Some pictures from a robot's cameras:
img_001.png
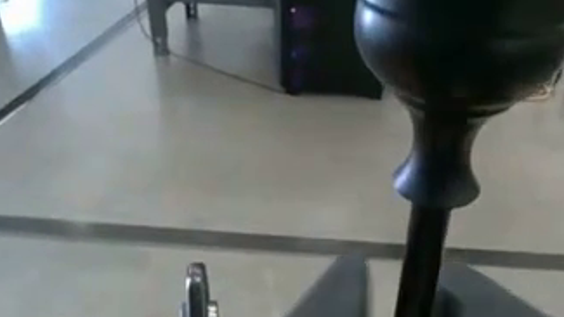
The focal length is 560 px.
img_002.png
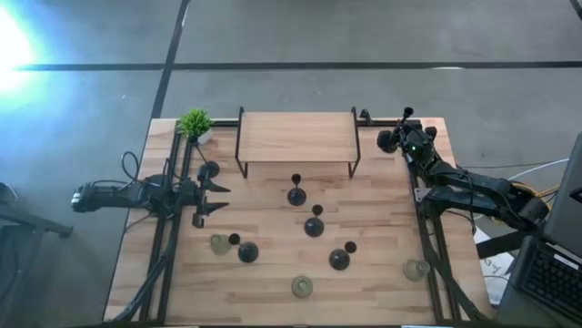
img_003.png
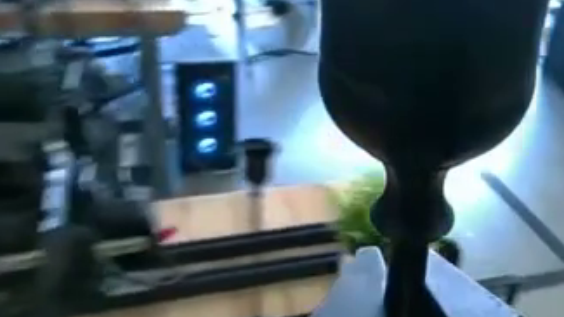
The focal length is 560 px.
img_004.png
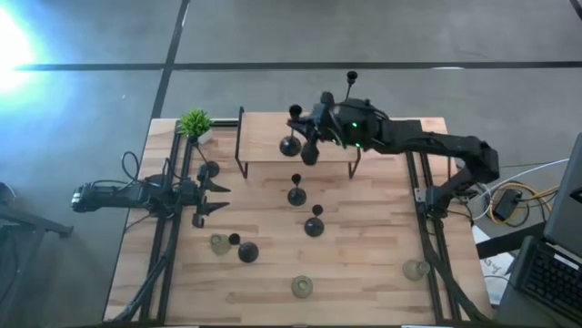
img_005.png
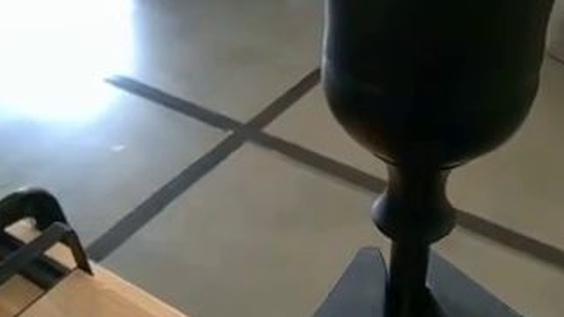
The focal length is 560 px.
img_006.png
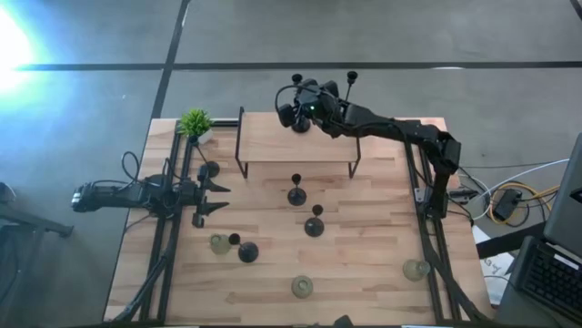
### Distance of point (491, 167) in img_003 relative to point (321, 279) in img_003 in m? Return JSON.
{"value_m": 2.06}

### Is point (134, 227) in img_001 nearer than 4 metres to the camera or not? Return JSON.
{"value": true}

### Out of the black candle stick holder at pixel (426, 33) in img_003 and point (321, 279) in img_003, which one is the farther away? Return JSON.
{"value": "point (321, 279) in img_003"}

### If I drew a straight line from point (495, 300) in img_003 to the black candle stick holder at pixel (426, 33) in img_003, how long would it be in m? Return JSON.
{"value_m": 0.04}

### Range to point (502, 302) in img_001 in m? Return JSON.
{"value_m": 0.08}

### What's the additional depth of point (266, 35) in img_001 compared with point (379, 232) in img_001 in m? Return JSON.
{"value_m": 1.47}

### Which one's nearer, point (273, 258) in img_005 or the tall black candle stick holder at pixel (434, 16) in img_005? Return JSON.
{"value": "tall black candle stick holder at pixel (434, 16) in img_005"}

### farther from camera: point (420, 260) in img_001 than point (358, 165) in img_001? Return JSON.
{"value": false}

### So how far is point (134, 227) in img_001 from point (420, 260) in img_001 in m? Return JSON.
{"value_m": 1.71}

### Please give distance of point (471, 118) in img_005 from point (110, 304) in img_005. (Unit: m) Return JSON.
{"value_m": 0.26}

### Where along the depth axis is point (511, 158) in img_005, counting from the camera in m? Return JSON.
{"value_m": 1.91}

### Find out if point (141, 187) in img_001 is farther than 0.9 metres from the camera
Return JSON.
{"value": true}

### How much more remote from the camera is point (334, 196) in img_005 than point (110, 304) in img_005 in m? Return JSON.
{"value_m": 1.47}

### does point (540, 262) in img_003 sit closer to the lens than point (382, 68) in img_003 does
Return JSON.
{"value": false}

